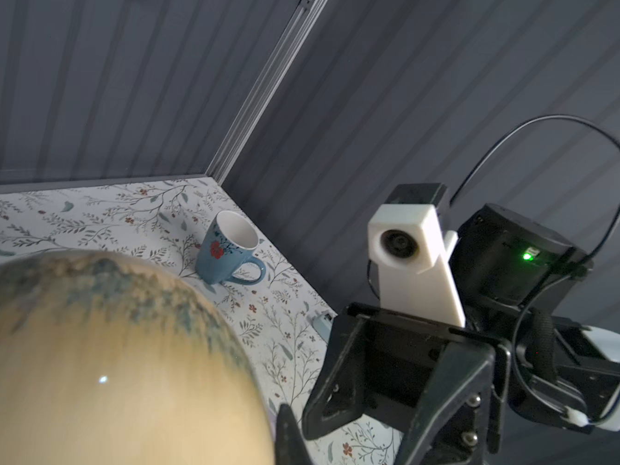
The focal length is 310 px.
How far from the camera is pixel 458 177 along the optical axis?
0.639 metres

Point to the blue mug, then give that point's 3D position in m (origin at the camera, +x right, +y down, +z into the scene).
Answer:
(227, 251), at (-0.131, 0.028, 0.468)

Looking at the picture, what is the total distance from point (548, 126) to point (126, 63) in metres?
0.673

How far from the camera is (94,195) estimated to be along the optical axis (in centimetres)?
47.1

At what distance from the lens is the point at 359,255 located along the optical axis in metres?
0.732

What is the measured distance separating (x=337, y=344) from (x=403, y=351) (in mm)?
41

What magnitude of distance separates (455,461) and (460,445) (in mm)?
11

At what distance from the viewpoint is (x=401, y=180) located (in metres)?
0.674

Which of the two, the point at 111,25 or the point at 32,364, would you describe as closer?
the point at 32,364

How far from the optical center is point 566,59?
0.563m

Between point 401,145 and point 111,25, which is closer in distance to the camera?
point 111,25

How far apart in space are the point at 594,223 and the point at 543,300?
0.438 m

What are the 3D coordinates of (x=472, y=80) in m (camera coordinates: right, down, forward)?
(0.274, -0.245, 0.607)

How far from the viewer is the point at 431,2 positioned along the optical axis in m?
0.607

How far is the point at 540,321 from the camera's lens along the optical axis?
10.16 inches

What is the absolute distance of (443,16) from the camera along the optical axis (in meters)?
0.605

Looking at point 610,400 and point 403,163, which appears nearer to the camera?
point 610,400

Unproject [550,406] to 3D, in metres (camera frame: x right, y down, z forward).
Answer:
(0.167, 0.116, 0.249)
